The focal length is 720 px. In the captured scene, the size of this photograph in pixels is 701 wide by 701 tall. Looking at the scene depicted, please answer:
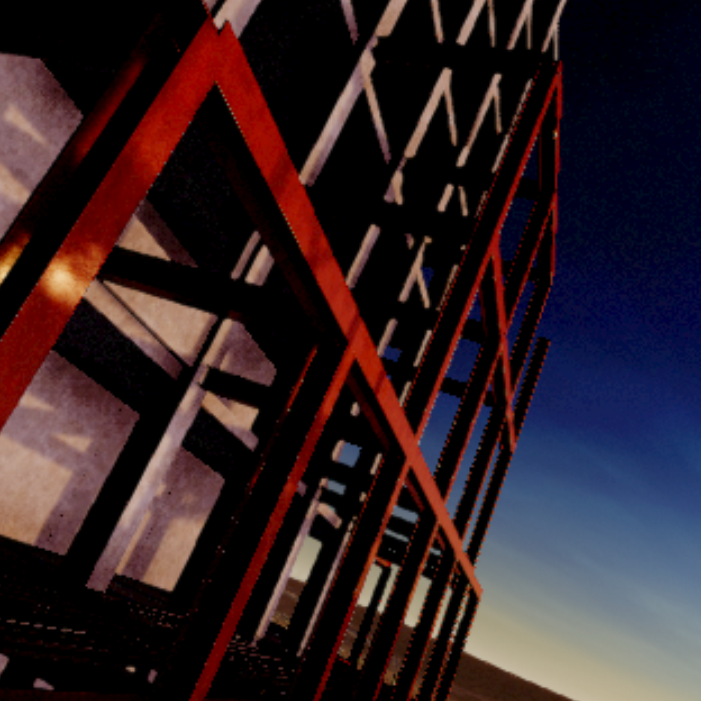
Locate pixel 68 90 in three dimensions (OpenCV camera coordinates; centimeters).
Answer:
(-534, -491, 1291)

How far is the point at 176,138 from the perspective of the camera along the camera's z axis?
4.03m

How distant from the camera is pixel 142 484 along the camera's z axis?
1169cm

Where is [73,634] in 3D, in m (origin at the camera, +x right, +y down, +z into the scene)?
(-2.60, 2.61, 6.71)

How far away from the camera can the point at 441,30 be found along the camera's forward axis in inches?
786

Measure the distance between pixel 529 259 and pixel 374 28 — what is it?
6.18 metres

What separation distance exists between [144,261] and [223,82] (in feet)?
15.7

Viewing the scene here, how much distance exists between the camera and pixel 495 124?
27.4m

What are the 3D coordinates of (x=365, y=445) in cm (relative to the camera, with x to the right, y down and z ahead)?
(18, 144, 1130)

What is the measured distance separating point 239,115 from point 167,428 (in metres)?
8.22

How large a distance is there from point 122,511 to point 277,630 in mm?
20427

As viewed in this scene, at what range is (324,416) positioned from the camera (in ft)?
24.3

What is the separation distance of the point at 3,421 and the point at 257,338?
18.8m

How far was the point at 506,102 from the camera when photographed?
28.6 meters

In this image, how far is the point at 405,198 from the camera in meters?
26.9

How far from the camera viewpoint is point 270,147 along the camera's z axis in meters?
4.99

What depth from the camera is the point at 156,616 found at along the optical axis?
11.4 meters
